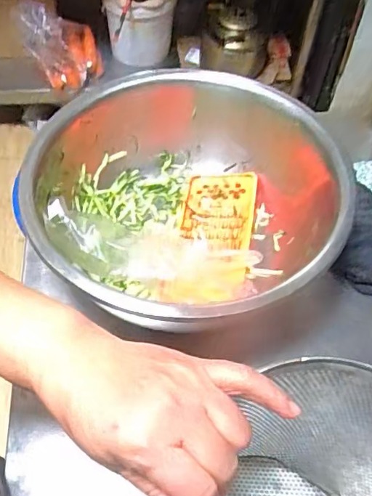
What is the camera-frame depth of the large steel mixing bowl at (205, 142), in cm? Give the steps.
Edge pixels: (12, 195), (356, 195)
True size parallel to the image plane ≈ 38.3 cm
Size in the image = 356 − 12 = 344 px
Focal length ≈ 510 px
Depth = focal length × true size / size in the image = 510 × 38.3 / 344 = 56.8 cm
